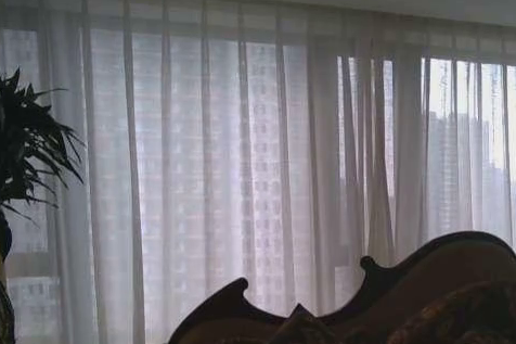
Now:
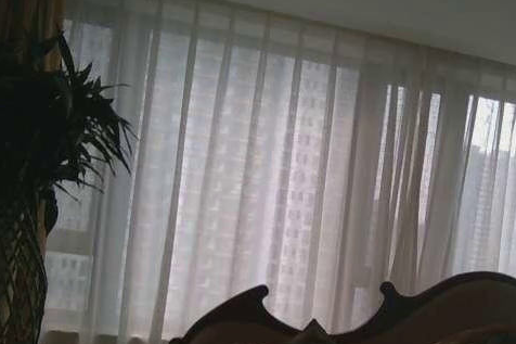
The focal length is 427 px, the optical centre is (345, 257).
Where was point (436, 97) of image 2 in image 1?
[388, 63]
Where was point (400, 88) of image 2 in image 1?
[350, 59]
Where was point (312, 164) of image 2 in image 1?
[273, 151]
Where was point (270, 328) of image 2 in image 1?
[255, 320]
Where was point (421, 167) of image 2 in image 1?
[383, 137]
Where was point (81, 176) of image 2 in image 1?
[30, 192]
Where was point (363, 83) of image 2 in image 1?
[312, 58]
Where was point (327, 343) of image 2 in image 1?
[316, 326]
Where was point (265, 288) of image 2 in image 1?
[244, 280]
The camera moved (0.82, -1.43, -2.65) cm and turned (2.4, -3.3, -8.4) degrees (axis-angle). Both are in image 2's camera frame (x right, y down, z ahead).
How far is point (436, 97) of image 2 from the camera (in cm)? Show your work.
In image 1: (388, 63)
Lens distortion: small
With the camera's turn undone = (388, 63) rotated by (-2.4, 3.3, 8.4) degrees = (438, 92)
Parallax in y = 92 - 97 = -5 px, too small to triangulate
Estimated depth ~ 256.0 cm
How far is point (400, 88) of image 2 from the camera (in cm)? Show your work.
In image 1: (350, 59)
Lens distortion: small
With the camera's turn undone = (350, 59) rotated by (-2.4, 3.3, 8.4) degrees = (401, 84)
Parallax in y = 84 - 88 = -4 px, too small to triangulate
Estimated depth ~ 249.8 cm
